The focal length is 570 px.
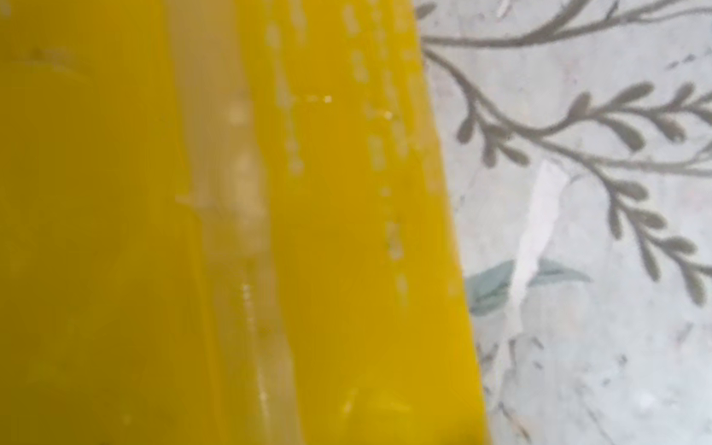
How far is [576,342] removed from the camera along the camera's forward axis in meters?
0.108

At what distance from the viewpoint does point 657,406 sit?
0.358 feet

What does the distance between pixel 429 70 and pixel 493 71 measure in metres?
0.011

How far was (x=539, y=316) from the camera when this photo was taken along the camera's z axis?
10.7cm

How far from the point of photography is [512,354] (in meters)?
0.105

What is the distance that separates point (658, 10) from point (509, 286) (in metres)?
0.054

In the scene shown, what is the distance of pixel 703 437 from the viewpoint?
0.110 meters

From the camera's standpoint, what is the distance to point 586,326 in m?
0.108

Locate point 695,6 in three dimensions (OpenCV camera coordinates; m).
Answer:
(0.059, -0.036, 0.116)

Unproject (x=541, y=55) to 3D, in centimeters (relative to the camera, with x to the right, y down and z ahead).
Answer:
(3.2, -2.8, 11.1)

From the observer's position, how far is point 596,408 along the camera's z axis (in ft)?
0.352

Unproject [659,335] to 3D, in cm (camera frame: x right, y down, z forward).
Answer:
(5.1, 1.9, 11.0)

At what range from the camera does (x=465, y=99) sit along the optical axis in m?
0.108

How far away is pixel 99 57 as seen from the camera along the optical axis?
2.60 inches
